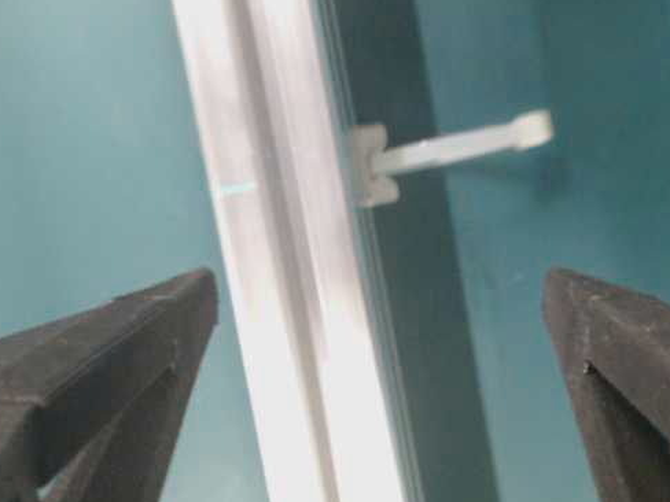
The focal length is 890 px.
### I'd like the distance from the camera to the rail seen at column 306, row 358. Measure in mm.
Close to 192 mm.

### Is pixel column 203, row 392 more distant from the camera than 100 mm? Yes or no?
Yes.

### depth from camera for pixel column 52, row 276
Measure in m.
I'd estimate 0.255 m.

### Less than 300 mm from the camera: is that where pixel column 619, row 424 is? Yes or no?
Yes.

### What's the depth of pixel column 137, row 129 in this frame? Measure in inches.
Roughly 9.7 in.

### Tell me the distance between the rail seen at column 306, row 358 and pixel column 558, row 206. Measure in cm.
I'd say 8.4 cm.

